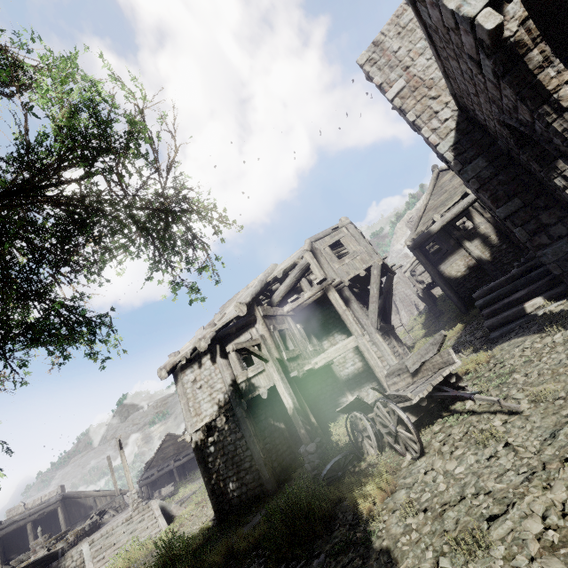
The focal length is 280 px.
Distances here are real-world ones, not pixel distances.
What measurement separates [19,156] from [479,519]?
5648 millimetres

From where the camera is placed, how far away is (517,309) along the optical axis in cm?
890

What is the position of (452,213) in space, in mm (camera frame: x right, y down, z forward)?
(10317, -4328, 17422)

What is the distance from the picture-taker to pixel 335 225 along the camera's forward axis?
1470 cm

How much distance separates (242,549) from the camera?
20.0 feet

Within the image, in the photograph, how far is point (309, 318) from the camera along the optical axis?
1509 cm

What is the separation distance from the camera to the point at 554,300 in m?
8.36

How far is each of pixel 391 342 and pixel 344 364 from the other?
316cm

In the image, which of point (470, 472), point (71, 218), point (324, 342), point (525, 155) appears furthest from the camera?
point (324, 342)

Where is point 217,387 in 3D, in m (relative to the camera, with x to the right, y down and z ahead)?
(-2.67, 4.18, 11.48)

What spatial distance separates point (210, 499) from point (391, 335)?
442 inches

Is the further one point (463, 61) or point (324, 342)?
point (324, 342)

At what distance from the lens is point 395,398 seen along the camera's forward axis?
5820 mm

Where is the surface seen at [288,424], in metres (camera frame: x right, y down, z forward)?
(0.28, 8.21, 16.58)

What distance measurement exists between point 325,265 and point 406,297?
1177 inches

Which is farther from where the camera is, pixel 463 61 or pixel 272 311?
pixel 272 311

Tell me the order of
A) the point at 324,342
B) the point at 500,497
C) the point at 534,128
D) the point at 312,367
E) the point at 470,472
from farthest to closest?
1. the point at 324,342
2. the point at 312,367
3. the point at 534,128
4. the point at 470,472
5. the point at 500,497

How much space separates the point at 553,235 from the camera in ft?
26.0

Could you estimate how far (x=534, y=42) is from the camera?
4.03m

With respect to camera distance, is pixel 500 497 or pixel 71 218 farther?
pixel 500 497

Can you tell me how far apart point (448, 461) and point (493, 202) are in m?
7.81

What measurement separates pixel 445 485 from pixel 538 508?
142 centimetres

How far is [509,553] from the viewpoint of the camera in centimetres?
264
